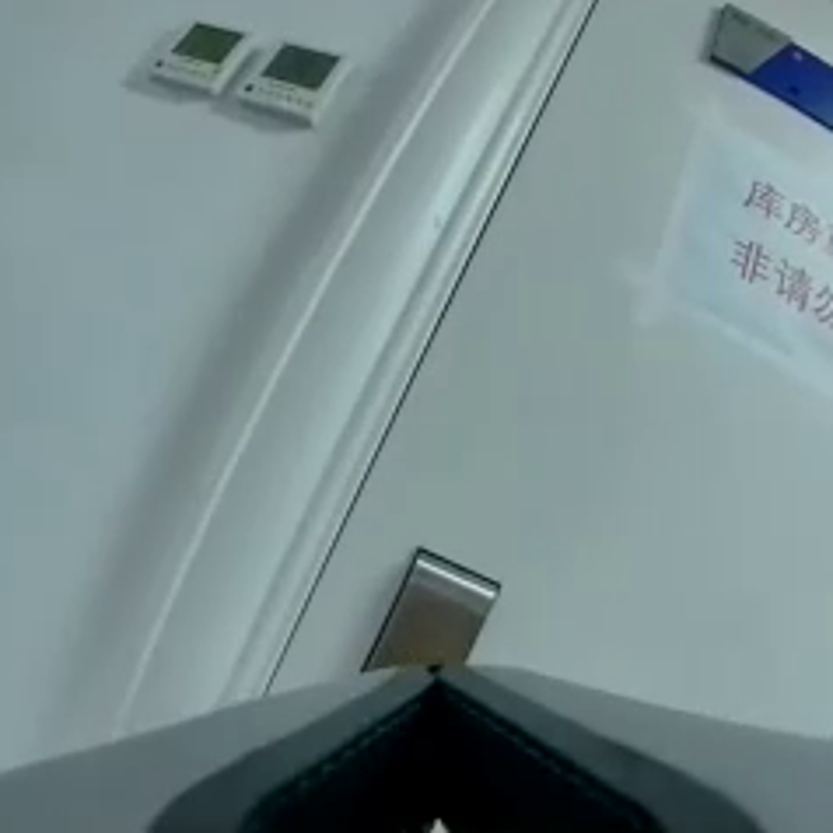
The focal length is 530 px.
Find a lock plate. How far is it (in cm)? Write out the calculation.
Pixel: (428, 607)
Edges: (388, 606), (474, 645)
Apparent size = √((474 − 388)² + (645 − 606)²) = 94 px
True size ≈ 7.4 cm
Depth = focal length × true size ÷ apparent size = 530 × 7.4 ÷ 94 = 41.7 cm
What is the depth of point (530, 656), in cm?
39.1
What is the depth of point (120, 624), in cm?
38.4
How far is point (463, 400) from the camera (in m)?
0.422
